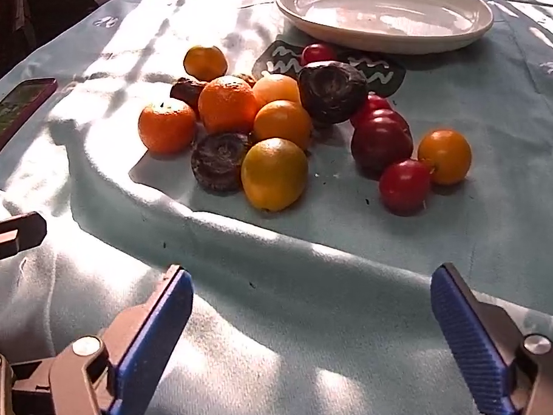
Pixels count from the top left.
Operator: Does a 0.72 inches opening suffice to grasp the small red fruit at column 403, row 185 across its width? Reply YES or NO.
Robot: NO.
Operator: So how far away from us is the white oval plate in this picture? No need to be exact.
Robot: 17 inches.
Operator: which one is more distant the cloth at column 312, row 396 or the small red fruit at column 403, row 185
Robot: The small red fruit.
